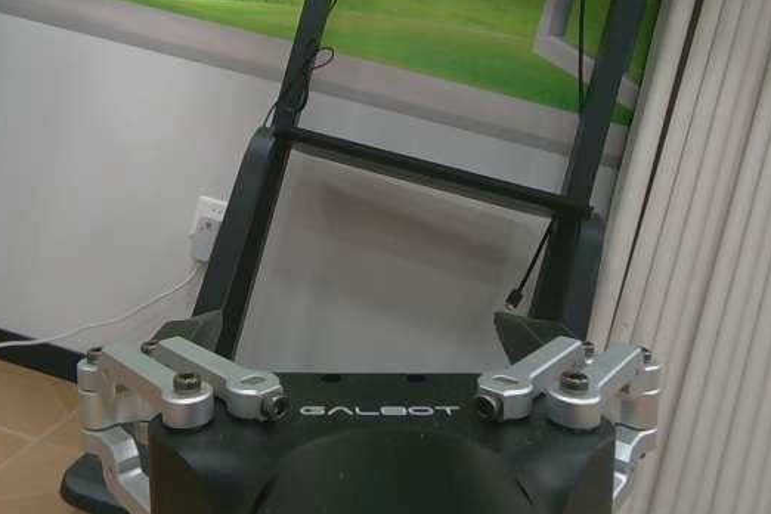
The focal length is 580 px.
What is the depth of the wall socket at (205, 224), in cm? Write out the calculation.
Physical size ≈ 12.8 cm
Edges: (195, 260), (213, 198)
Apparent size = √((213 − 195)² + (260 − 198)²) = 65 px
Distance from the camera = focal length × physical size ÷ apparent size = 580 × 12.8 ÷ 65 = 114.2 cm
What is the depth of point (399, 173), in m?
0.941
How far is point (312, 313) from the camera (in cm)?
114.4
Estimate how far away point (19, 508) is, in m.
0.764
